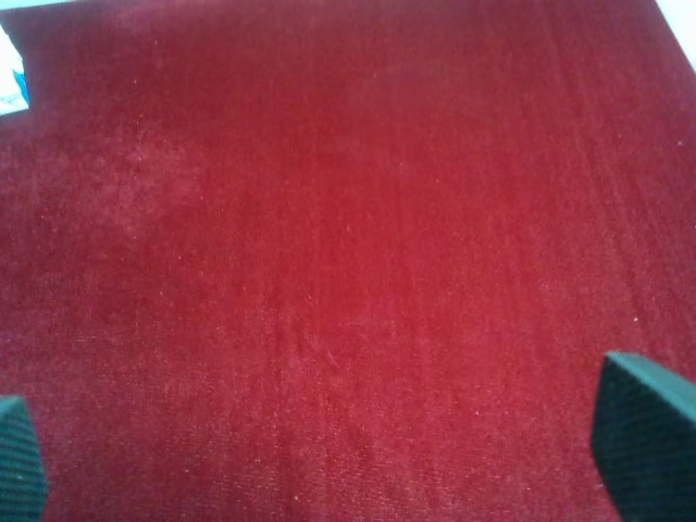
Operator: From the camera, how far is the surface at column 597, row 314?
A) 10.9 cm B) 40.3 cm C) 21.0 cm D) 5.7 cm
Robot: B
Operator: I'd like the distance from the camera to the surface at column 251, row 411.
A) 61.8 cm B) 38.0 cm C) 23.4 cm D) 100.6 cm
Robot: B
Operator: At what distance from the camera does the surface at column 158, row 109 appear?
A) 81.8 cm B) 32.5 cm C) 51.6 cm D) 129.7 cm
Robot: C
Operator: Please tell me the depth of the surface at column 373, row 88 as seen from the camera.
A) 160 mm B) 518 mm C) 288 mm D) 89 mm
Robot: B
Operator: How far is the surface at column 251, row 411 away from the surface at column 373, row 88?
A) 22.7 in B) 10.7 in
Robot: B
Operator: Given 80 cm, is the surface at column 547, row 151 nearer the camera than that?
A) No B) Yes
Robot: B
